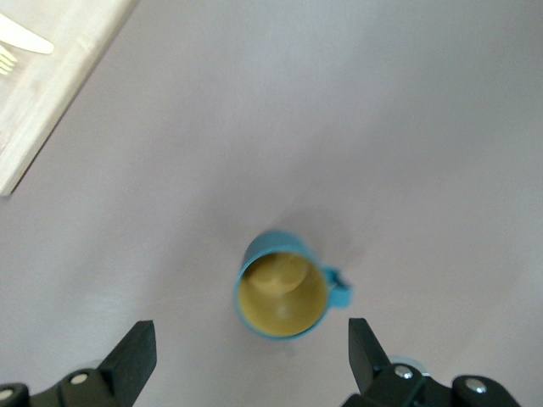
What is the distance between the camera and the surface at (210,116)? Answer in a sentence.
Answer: The camera sees the surface at (210,116) at a depth of 35.9cm.
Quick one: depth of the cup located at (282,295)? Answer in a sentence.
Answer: From where the picture was taken, the cup located at (282,295) is about 35.6cm away.
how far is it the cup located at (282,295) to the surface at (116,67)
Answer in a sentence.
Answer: Measured in 3D, the distance from the cup located at (282,295) to the surface at (116,67) is 30.4cm.
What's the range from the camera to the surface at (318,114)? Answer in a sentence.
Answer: From where the picture was taken, the surface at (318,114) is about 36.4cm away.
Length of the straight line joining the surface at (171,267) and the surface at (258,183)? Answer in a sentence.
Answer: Between the surface at (171,267) and the surface at (258,183), the distance is 13.8cm.
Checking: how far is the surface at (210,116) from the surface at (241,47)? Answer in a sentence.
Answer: The direct distance between the surface at (210,116) and the surface at (241,47) works out to 8.2cm.
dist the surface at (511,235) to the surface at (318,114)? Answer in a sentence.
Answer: As the crow flies, the surface at (511,235) to the surface at (318,114) is 26.7cm.
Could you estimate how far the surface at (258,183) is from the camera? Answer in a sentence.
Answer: The image puts the surface at (258,183) at a depth of 36.7cm.
